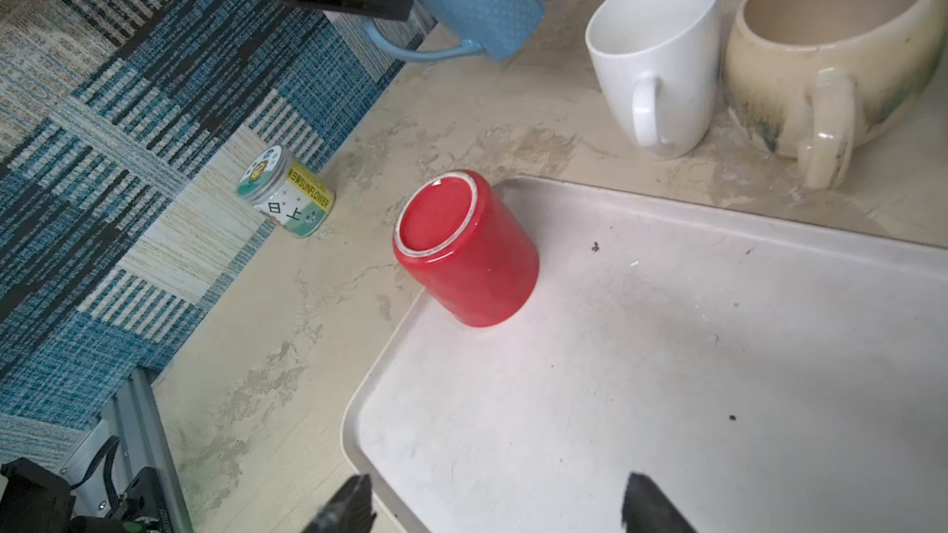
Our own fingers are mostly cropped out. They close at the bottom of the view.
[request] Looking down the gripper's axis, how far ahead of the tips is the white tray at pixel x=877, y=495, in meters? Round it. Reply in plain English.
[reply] The forward distance from the fingertips along the tool axis to the white tray at pixel x=877, y=495 is 0.06 meters.
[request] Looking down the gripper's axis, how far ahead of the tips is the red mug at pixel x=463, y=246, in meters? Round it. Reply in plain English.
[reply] The forward distance from the fingertips along the tool axis to the red mug at pixel x=463, y=246 is 0.18 meters.
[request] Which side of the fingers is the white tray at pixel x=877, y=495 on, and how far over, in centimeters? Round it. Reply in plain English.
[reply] To line the gripper up with the white tray at pixel x=877, y=495, it needs to move 17 centimeters right.
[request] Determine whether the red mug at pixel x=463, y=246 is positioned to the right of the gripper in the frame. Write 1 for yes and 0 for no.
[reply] 0
